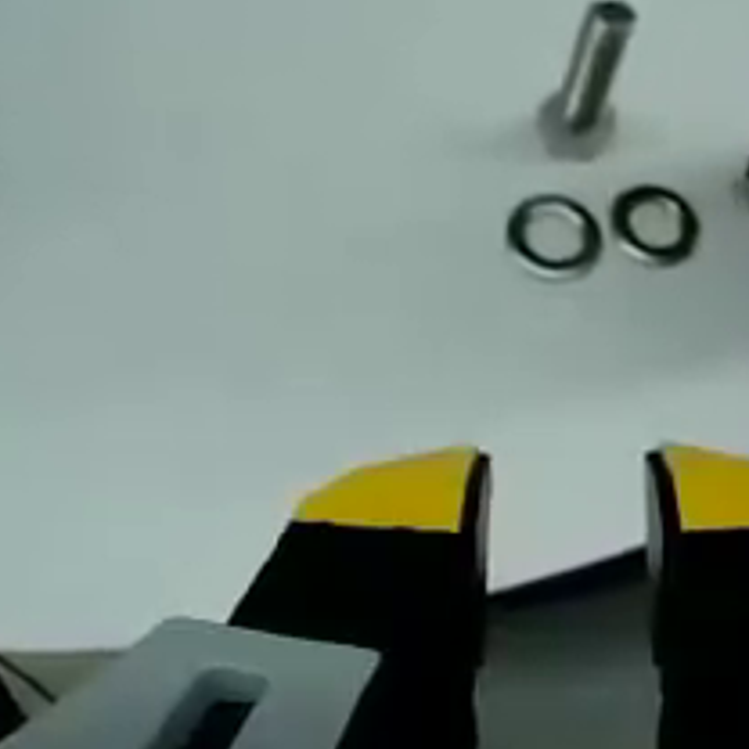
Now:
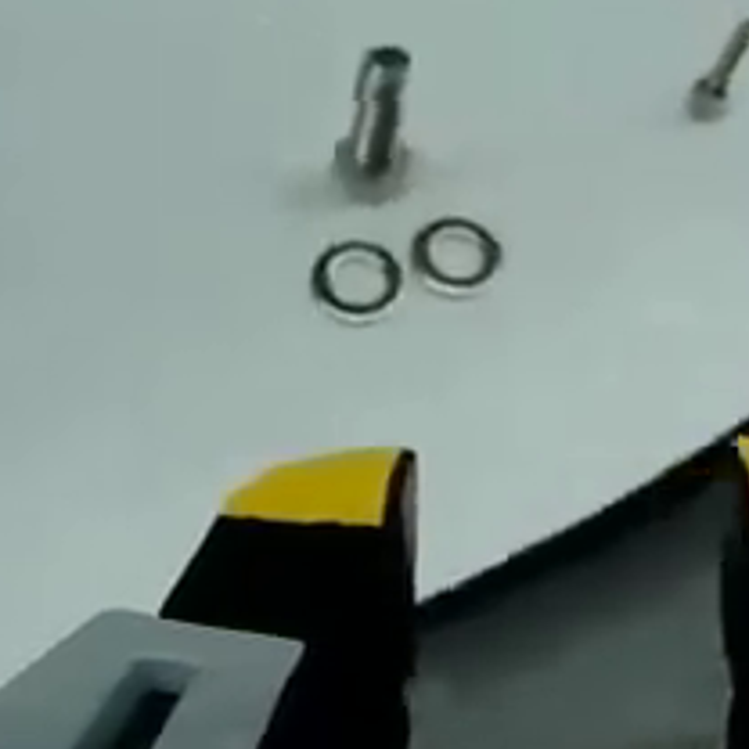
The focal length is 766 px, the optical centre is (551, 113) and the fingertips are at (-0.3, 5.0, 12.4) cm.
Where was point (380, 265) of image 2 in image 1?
[579, 223]
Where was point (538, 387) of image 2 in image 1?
[725, 368]
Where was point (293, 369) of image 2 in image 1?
[479, 321]
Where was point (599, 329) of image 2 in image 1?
out of view
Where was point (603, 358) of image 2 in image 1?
out of view
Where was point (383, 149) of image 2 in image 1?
[593, 106]
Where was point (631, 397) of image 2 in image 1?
out of view
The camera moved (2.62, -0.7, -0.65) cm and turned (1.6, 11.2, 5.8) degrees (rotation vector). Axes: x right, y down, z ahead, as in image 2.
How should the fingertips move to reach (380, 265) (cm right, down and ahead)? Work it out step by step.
In image 1: (579, 223)
Lens distortion: too large to triangulate
Estimated depth ≈ 29.2 cm
Right of the camera ≈ -6.7 cm
Down from the camera ≈ 6.0 cm
Offset = (right, down, depth) − fingertips = (-6.7, 6.0, 29.2) − (-0.3, 5.0, 12.4) = (-6.4, 1.0, 16.8) cm
If I closed now, would that point be between the fingertips? no
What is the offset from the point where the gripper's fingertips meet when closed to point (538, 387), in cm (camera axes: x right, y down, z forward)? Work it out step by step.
In image 1: (725, 368)
Lens distortion: too large to triangulate
Estimated depth ≈ 27.4 cm
Right of the camera ≈ -0.5 cm
Down from the camera ≈ 10.3 cm
Offset = (right, down, depth) − fingertips = (-0.5, 10.3, 27.4) − (-0.3, 5.0, 12.4) = (-0.2, 5.3, 15.0) cm
If I closed now, would that point be between the fingertips? no
